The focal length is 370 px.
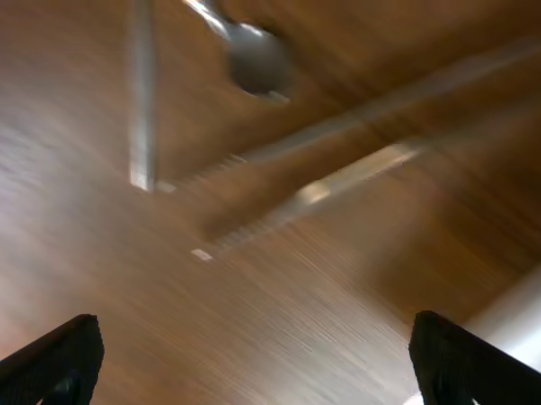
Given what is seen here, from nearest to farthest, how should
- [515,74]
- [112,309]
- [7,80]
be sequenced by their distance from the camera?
[515,74], [7,80], [112,309]

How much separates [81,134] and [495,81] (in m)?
0.21

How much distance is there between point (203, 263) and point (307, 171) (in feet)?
0.27

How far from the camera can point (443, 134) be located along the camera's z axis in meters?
0.18

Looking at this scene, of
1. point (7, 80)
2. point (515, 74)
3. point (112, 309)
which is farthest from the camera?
point (112, 309)

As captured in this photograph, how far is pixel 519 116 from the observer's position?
0.574ft

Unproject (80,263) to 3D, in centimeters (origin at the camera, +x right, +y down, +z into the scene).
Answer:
(-12.0, 3.9, 22.5)

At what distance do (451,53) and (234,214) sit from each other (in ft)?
0.43

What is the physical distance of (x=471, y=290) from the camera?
0.20 m

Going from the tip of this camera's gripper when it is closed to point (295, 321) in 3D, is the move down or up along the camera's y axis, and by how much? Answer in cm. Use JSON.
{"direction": "down", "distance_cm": 3.8}

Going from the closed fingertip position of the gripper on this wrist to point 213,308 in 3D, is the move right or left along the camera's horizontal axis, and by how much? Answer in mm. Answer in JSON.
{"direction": "left", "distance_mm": 31}

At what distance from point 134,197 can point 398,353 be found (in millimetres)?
181

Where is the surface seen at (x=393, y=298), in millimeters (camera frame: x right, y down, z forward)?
(70, 55, 209)

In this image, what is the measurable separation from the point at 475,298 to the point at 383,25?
0.15 meters

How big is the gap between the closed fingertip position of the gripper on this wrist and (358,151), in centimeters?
12.0

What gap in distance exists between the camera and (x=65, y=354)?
7.7 centimetres

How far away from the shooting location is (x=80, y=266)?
0.23 m

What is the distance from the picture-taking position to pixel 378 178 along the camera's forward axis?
0.625ft

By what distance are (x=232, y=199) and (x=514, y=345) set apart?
7.10 inches

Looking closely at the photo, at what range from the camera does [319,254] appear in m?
0.21

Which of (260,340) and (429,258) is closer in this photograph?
(429,258)

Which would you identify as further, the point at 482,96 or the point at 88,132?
the point at 88,132

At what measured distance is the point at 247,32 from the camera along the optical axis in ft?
0.58

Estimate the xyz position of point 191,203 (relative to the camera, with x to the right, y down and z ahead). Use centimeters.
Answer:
(-4.5, 0.0, 20.5)

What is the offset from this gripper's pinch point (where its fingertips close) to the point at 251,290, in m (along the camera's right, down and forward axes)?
(-0.007, 0.019, 0.123)

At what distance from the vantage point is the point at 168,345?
0.774 ft

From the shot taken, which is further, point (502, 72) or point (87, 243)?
point (87, 243)
